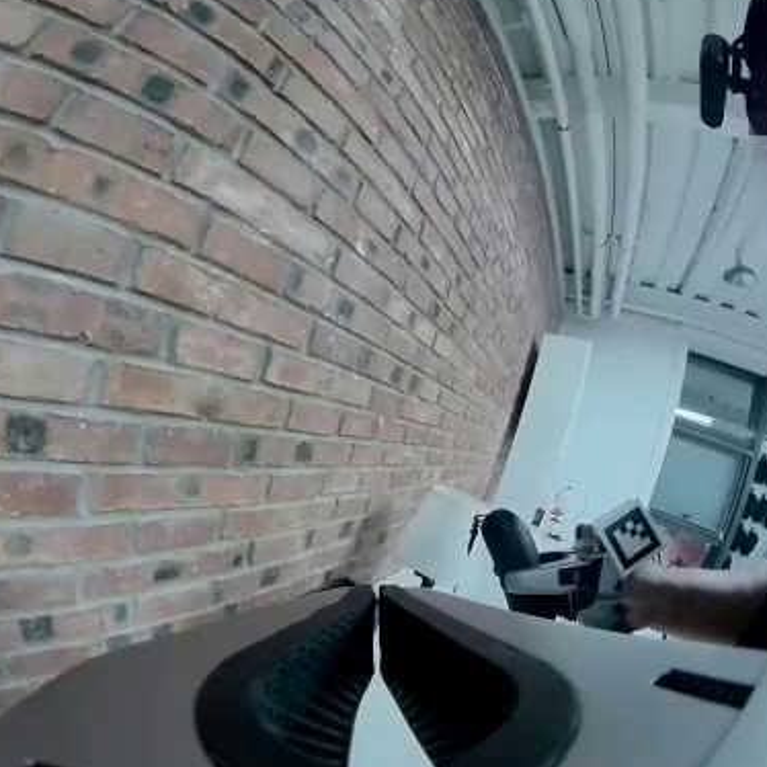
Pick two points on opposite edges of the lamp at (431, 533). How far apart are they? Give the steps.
True size ≈ 14.7 cm
Edge pixels: (408, 522), (467, 551)
Size in the image = √((467 − 408)² + (551 − 522)²) = 66 px
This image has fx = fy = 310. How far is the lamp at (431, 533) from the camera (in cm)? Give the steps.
Depth = focal length × true size ÷ size in the image = 310 × 14.7 ÷ 66 = 69.0 cm
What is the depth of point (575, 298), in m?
2.393
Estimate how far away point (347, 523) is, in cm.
66.6
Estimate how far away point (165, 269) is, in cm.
25.9
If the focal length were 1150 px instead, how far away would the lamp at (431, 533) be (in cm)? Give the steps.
Depth = focal length × true size ÷ size in the image = 1150 × 14.7 ÷ 66 = 256.1 cm
